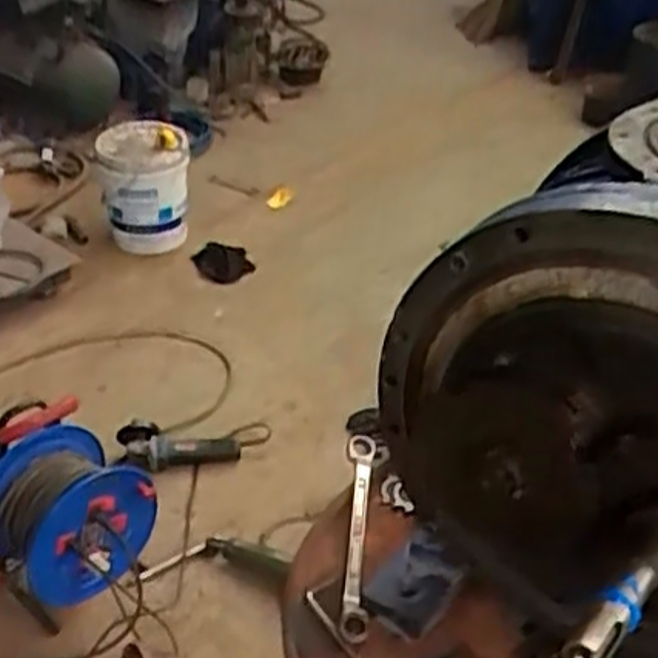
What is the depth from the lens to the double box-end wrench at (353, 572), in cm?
90.9
